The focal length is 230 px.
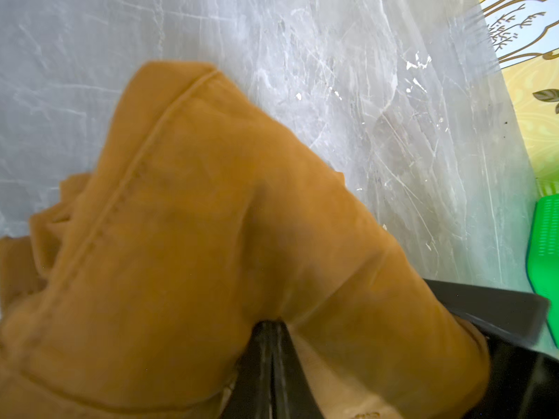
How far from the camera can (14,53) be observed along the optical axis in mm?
84

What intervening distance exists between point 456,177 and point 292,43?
0.256 metres

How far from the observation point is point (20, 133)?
0.085 meters

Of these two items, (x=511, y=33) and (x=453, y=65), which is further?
(x=511, y=33)

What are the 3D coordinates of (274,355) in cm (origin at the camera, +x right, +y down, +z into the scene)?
(-0.2, 4.4, 7.6)

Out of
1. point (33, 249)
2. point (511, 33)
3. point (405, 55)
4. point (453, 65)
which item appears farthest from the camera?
point (511, 33)

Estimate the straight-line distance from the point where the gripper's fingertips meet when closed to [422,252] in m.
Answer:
0.216

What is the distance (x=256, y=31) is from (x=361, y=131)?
10.8cm

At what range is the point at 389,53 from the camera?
22.0 centimetres

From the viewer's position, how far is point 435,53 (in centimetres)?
27.2

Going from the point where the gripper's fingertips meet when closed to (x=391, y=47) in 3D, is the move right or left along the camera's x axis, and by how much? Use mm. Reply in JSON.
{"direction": "right", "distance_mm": 110}

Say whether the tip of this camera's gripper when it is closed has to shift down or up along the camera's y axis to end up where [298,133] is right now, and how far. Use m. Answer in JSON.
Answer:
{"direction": "up", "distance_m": 0.097}

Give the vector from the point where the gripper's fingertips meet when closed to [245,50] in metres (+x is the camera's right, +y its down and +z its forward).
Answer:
(-0.015, -0.138, 0.042)

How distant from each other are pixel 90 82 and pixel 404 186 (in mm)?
246

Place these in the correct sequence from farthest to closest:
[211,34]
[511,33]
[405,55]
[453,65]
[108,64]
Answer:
[511,33] > [453,65] > [405,55] > [211,34] > [108,64]

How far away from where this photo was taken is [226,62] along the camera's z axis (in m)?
0.132

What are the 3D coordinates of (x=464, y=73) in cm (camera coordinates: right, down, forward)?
(24.1, -16.6, 31.7)

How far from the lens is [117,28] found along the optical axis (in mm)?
103

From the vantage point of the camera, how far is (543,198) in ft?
1.630

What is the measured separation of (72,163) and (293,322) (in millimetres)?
118

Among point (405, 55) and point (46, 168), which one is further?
point (405, 55)

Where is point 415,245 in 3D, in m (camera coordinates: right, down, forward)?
(0.135, 0.034, 0.243)

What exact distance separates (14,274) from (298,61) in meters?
0.180

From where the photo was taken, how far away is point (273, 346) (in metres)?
0.080

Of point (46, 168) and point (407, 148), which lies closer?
point (46, 168)

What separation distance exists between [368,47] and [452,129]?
0.164m

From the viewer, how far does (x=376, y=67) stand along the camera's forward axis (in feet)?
0.687
